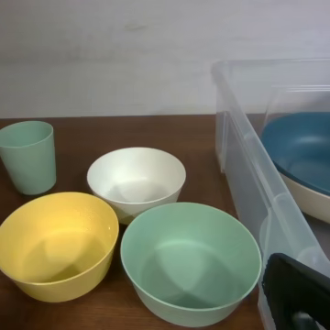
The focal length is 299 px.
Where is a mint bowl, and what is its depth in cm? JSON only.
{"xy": [191, 261], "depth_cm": 30.1}
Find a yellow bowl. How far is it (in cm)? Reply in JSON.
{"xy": [56, 243], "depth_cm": 31.1}
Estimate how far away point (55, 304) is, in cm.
27.2
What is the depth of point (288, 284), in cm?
8.3
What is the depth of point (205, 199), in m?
0.39
